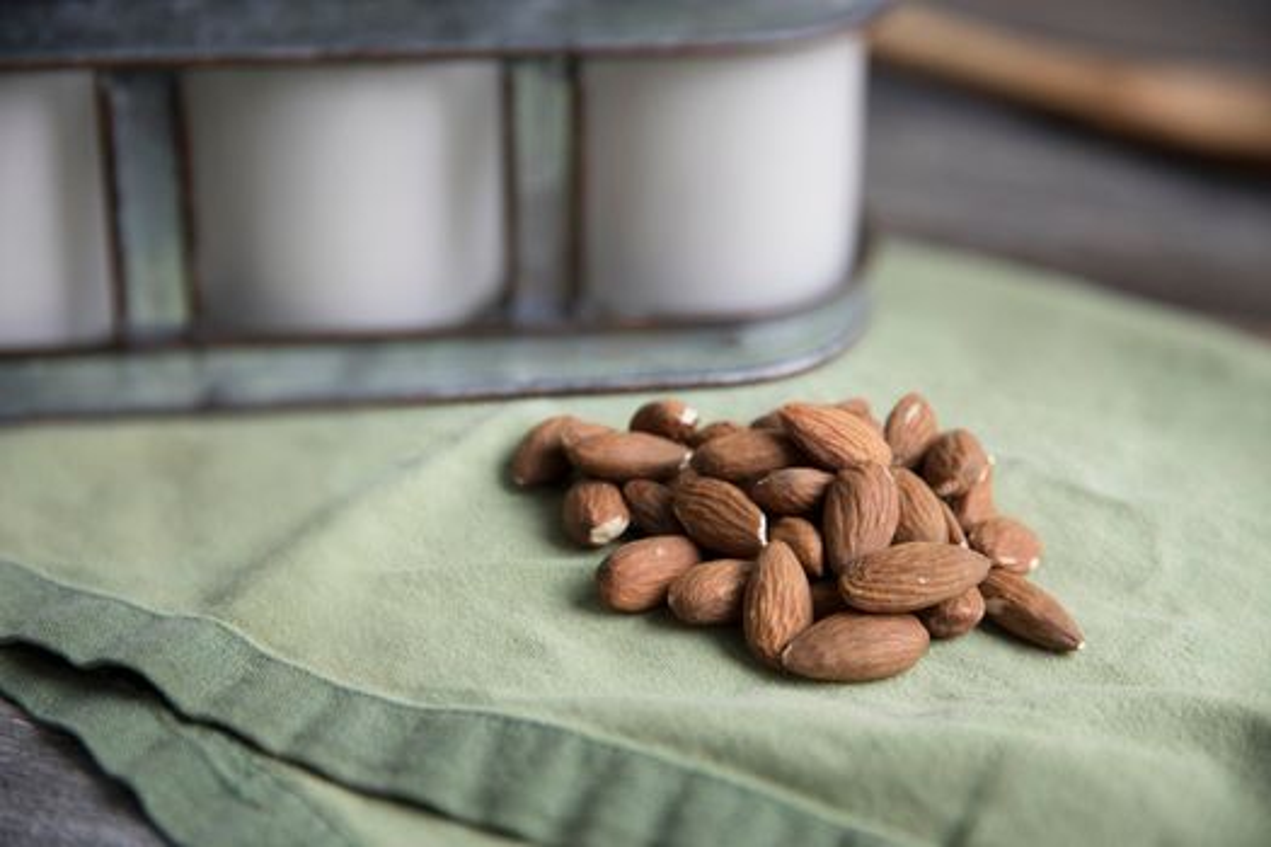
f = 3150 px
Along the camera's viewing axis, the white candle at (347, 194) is 20.8 inches out.
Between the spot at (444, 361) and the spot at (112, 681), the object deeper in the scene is the spot at (444, 361).
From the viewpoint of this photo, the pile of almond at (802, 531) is 18.5 inches away.
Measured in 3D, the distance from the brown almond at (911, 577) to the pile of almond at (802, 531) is 0.8 inches.
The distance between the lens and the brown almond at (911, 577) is 18.1 inches.
